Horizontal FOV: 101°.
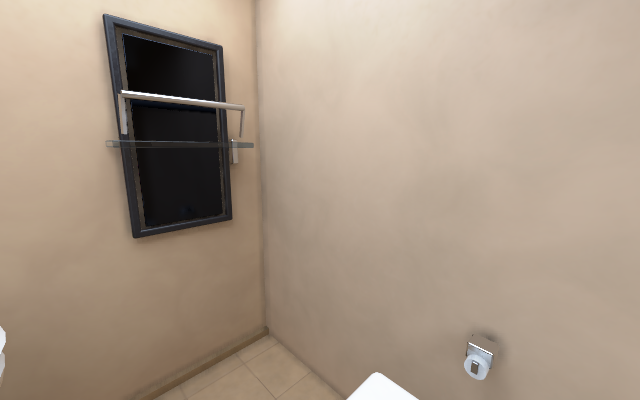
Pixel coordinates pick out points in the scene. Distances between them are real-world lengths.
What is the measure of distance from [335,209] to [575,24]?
3.370ft

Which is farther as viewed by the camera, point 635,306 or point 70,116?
point 70,116

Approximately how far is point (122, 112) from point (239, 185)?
73.1 centimetres

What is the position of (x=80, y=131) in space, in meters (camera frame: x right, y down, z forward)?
(-1.044, -0.299, 1.164)

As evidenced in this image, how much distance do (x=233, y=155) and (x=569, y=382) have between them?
1.723 m

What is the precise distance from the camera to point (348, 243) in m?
1.341

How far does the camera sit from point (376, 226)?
120.6 cm

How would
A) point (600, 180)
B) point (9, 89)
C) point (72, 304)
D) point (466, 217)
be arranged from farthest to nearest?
point (72, 304) > point (9, 89) > point (466, 217) > point (600, 180)

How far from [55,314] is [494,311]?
1.804m

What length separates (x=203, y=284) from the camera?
1660 millimetres

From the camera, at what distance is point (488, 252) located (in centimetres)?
89.6

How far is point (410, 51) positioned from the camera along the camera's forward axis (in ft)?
3.258

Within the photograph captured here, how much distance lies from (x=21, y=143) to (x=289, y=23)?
4.270 ft

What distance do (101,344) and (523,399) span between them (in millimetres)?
1819

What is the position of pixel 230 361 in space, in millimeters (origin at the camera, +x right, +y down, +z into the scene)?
(-597, 1077, 1781)

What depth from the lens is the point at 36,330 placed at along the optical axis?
1.159m

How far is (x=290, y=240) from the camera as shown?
1689 millimetres

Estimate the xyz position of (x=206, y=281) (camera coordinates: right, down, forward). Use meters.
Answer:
(-0.710, 0.510, 1.670)

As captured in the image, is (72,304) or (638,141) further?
(72,304)

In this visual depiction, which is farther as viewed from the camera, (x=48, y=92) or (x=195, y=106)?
(x=195, y=106)

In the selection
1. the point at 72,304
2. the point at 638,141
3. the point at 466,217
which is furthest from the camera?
the point at 72,304

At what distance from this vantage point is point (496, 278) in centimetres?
88.9

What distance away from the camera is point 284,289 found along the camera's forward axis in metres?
1.813
